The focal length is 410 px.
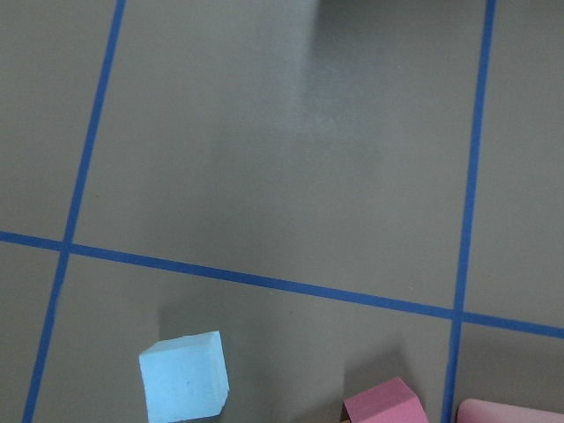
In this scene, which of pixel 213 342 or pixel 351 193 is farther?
pixel 351 193

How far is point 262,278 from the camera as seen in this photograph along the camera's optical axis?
0.413 metres

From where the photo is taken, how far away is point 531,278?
16.26 inches

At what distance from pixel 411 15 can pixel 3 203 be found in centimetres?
47.8

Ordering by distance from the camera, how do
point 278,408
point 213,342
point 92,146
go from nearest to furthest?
point 213,342, point 278,408, point 92,146

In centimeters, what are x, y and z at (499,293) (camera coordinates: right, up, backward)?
(22.0, -8.5, -41.1)

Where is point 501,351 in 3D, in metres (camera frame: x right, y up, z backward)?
(0.219, -0.141, -0.405)

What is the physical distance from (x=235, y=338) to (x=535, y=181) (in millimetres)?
349

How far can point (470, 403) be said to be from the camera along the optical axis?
15.20 inches

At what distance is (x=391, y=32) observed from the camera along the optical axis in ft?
1.453

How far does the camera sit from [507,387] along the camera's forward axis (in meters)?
0.401

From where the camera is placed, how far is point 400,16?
0.445 metres

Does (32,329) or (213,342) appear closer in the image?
(213,342)

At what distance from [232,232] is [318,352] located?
14.9 centimetres

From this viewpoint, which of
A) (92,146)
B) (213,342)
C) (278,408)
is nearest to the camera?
(213,342)

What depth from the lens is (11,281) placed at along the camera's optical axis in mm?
412

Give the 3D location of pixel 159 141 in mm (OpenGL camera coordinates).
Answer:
(-130, 72, -429)

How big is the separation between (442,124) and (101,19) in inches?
15.22

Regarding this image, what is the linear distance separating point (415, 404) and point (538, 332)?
0.166 metres

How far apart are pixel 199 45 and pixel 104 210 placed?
8.00 inches

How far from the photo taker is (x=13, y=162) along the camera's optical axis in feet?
1.398

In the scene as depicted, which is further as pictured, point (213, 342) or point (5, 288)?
point (5, 288)

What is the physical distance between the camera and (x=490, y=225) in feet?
1.375
